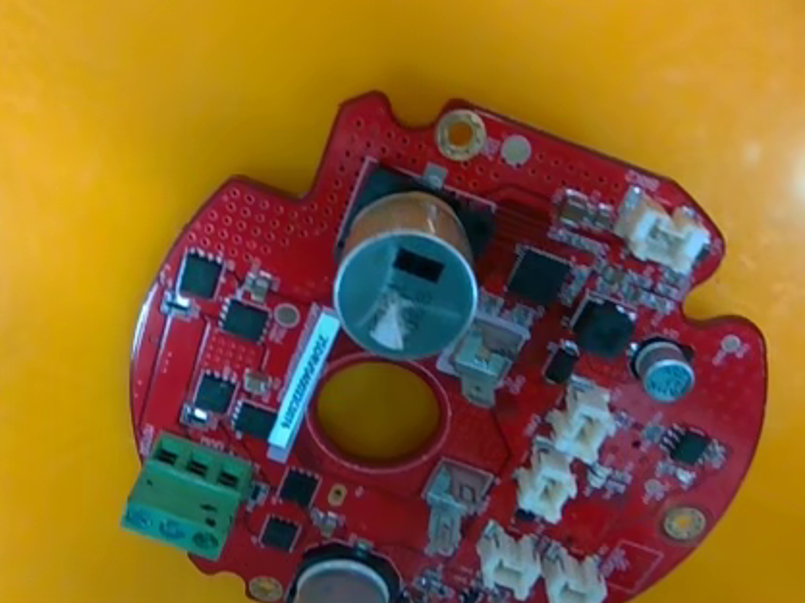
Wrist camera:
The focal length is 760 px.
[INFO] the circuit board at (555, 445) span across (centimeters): 8.9
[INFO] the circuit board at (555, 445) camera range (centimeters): 10.4
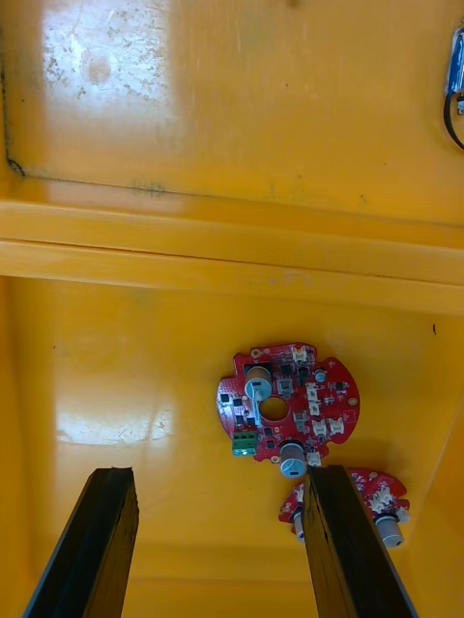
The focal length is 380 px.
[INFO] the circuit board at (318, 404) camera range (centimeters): 24.1
